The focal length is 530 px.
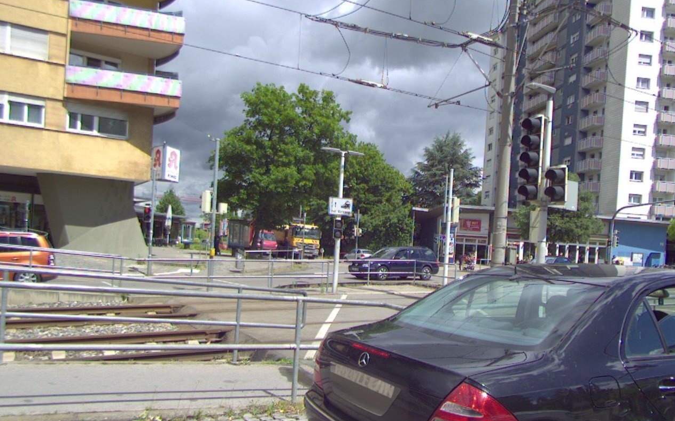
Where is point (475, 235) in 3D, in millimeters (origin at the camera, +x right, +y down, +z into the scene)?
(15720, 2758, 60145)

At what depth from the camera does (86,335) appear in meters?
7.86

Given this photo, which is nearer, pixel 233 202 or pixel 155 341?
pixel 155 341

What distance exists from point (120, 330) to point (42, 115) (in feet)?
58.8

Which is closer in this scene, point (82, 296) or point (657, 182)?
point (82, 296)

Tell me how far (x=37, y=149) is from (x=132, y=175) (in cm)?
391

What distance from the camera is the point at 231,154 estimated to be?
3098 cm

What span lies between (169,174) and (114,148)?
8.75 feet

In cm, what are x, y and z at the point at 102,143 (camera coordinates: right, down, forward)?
(-1059, -288, 2401)

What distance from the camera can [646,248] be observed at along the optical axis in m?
61.7

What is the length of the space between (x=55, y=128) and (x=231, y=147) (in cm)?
960

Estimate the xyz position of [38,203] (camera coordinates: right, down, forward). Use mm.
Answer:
(-15144, -345, 26745)

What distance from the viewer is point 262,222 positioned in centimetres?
3213

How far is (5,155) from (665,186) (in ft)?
229

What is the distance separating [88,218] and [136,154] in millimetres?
3734

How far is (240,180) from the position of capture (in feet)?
108

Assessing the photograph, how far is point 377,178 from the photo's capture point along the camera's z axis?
6437 cm

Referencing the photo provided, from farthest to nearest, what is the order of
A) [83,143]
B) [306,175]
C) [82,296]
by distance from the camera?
[306,175] → [83,143] → [82,296]

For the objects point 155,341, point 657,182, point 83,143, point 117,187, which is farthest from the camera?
point 657,182

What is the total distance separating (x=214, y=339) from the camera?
8734 millimetres

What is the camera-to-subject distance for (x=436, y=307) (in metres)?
3.73

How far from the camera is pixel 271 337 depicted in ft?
25.6

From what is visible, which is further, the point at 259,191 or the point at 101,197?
the point at 259,191
